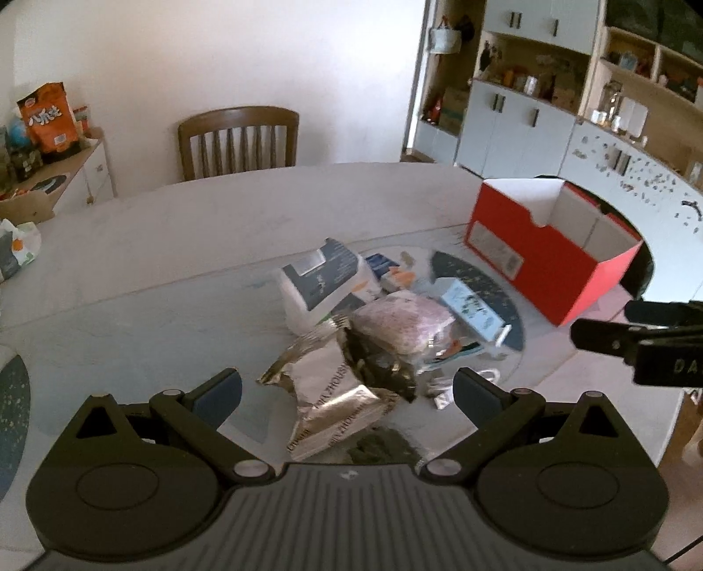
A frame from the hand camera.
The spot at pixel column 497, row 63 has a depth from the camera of 2.057 meters.
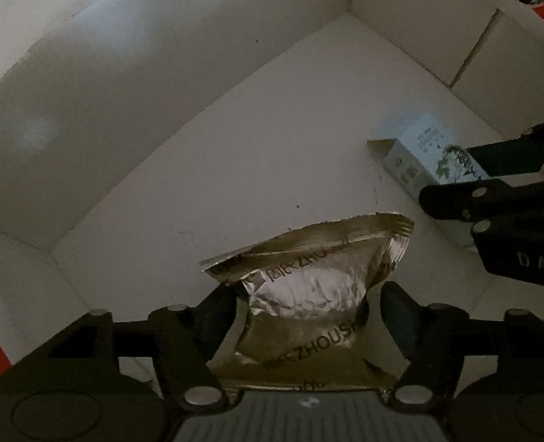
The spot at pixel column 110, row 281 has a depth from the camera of 0.182 meters.
